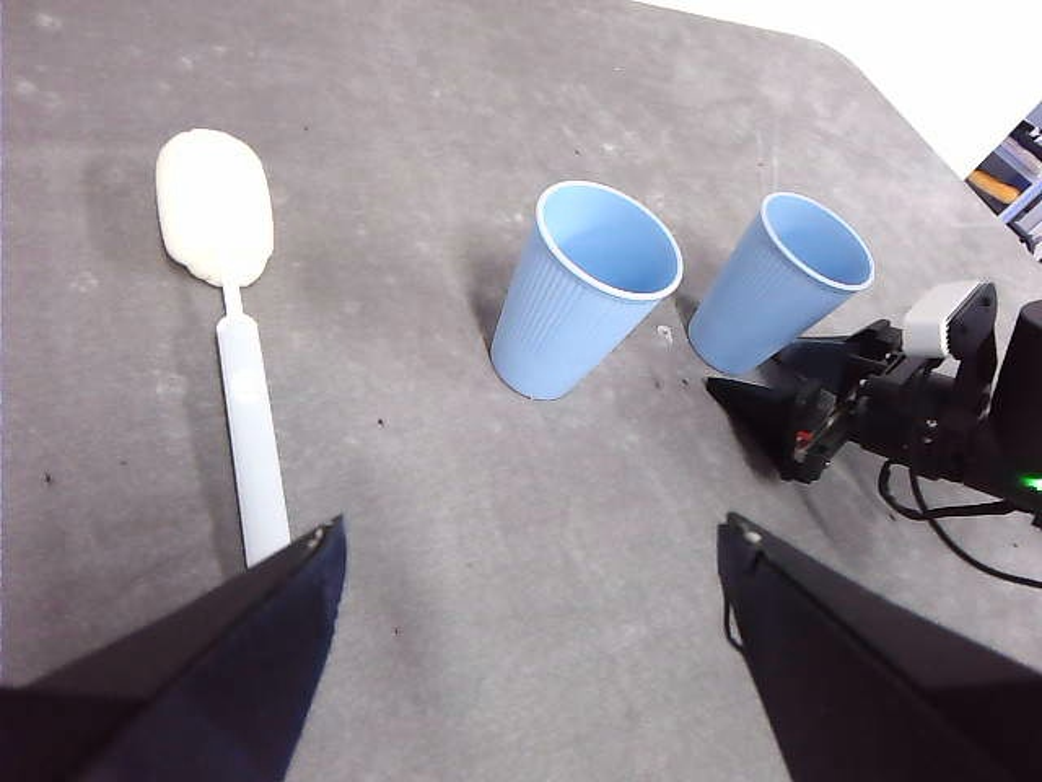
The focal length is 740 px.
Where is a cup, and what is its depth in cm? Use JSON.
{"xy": [603, 261], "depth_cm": 43.1}
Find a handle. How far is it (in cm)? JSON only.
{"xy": [254, 452], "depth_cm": 32.8}
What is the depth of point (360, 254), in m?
0.454
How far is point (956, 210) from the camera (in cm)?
86.3
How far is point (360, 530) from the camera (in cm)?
34.7
